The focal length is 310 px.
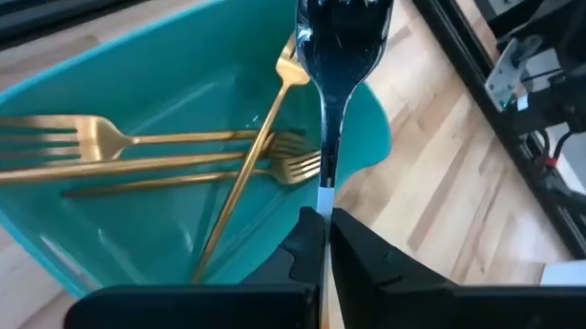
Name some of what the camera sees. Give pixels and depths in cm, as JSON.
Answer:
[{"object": "fork", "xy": [336, 59], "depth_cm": 9.1}]

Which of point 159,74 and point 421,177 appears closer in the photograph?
point 159,74

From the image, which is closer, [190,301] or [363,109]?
[190,301]

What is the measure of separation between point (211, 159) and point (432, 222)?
275 mm

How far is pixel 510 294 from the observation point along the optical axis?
0.034 m

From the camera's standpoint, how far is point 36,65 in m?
0.195

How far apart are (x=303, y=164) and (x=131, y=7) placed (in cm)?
17.9

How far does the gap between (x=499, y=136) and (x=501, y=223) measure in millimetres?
139

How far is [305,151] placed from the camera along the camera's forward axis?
26.9 centimetres

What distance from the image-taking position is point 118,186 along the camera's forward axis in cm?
19.7

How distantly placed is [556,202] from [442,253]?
0.285 m

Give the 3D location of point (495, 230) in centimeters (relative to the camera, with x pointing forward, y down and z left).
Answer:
(41.6, 9.1, -28.0)

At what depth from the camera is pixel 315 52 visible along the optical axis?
91 millimetres

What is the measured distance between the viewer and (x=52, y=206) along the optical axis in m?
0.179

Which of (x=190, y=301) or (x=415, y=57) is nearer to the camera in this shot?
(x=190, y=301)

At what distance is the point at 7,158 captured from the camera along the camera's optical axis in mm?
119

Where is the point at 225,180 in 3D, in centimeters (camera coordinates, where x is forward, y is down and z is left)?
(23.5, 1.2, 5.1)

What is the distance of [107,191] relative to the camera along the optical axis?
0.194 metres
